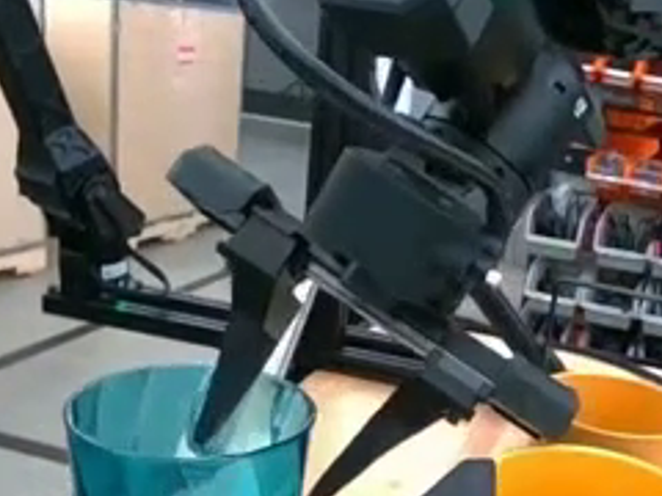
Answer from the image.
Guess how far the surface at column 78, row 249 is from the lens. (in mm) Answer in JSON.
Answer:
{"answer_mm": 885}
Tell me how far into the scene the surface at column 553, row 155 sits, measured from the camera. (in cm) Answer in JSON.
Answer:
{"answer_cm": 34.6}
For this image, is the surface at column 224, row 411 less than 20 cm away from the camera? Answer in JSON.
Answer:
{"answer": false}
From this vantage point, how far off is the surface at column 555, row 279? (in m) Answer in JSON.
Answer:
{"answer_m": 2.327}
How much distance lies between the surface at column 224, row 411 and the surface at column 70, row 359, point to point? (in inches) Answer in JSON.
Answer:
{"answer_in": 107.8}
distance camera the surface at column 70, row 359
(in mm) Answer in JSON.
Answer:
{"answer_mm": 2970}
